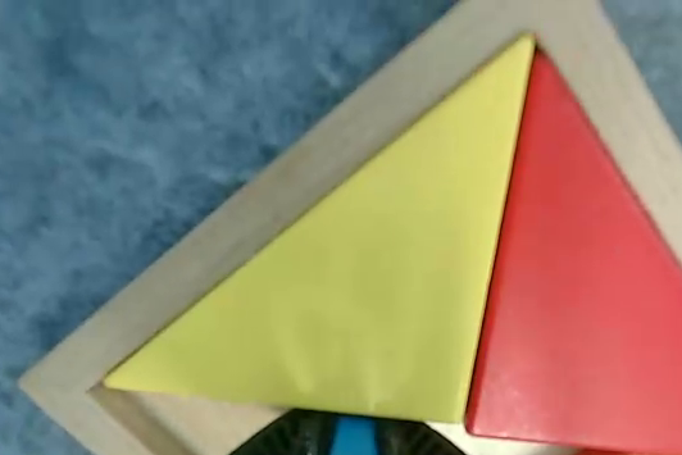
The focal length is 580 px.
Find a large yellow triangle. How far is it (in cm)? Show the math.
Position in the image: (350, 283)
Opposite edges: (314, 208), (467, 395)
Size in the image = √((467 − 314)² + (395 − 208)²) = 242 px
Actual size ≈ 4.5 cm
Depth = focal length × actual size ÷ size in the image = 580 × 4.5 ÷ 242 = 10.8 cm
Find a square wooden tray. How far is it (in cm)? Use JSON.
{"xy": [78, 383], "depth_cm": 11.3}
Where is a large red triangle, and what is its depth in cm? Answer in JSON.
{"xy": [592, 294], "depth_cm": 10.2}
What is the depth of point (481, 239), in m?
0.100
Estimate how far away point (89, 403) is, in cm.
11.5
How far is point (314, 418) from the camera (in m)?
0.112
